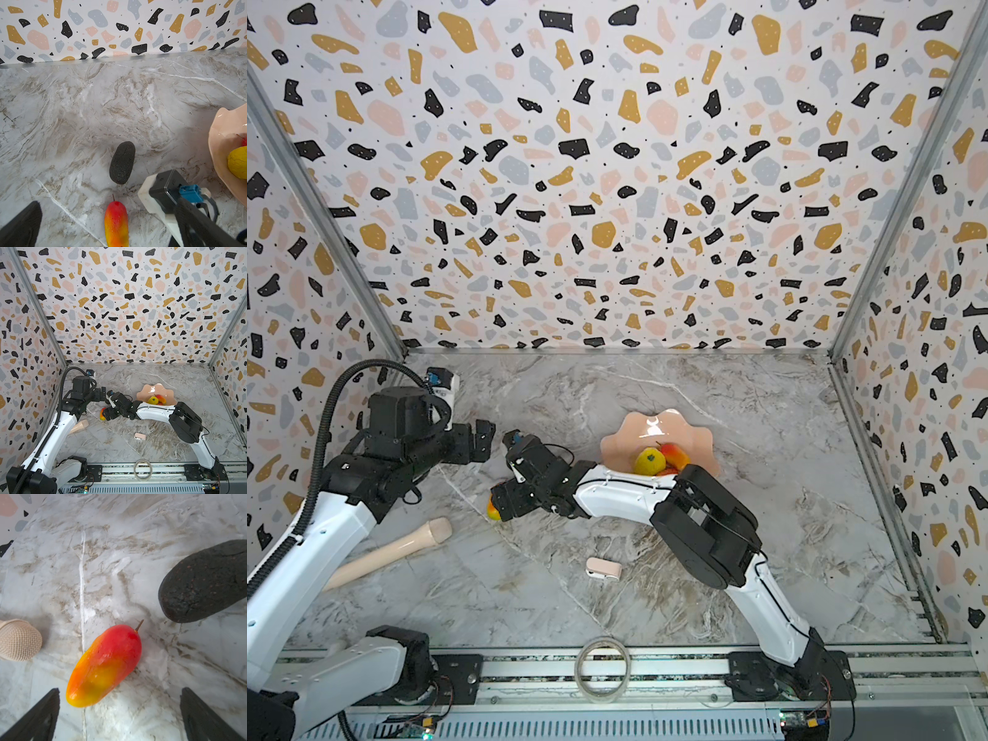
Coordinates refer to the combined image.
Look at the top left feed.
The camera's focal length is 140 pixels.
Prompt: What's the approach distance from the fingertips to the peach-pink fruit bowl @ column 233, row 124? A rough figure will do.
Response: roughly 0.25 metres

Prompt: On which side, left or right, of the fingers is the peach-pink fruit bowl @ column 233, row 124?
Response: right

